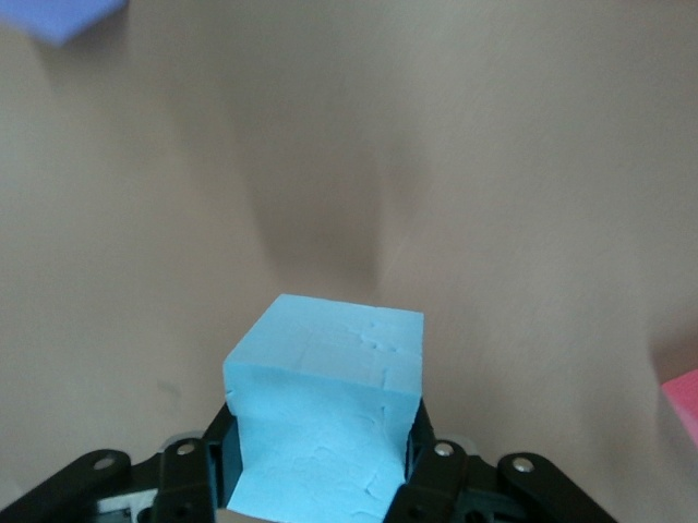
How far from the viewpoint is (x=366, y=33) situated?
0.24 m

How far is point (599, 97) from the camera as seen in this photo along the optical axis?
0.23 metres

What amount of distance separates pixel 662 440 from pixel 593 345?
0.251 feet

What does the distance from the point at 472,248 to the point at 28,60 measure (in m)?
0.31

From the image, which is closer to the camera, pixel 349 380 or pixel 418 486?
pixel 418 486

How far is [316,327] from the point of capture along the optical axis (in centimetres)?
15.1

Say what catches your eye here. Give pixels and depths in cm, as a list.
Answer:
- light blue block (328, 402): 12.5 cm

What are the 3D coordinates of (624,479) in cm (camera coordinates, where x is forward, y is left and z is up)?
(27.2, -17.7, -13.9)

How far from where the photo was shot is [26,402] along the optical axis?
1.123 ft

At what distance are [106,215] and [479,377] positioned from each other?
276mm

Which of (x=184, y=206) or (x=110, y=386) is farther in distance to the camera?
(x=110, y=386)

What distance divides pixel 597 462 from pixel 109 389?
1.160ft

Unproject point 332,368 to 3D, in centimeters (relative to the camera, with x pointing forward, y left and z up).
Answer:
(12.7, 0.6, -3.1)

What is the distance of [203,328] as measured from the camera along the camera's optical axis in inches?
11.78

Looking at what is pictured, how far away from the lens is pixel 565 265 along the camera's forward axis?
24.8cm

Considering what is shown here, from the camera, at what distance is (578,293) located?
0.25 meters

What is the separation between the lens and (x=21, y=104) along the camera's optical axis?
0.28 metres

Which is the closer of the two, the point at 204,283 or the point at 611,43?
the point at 611,43
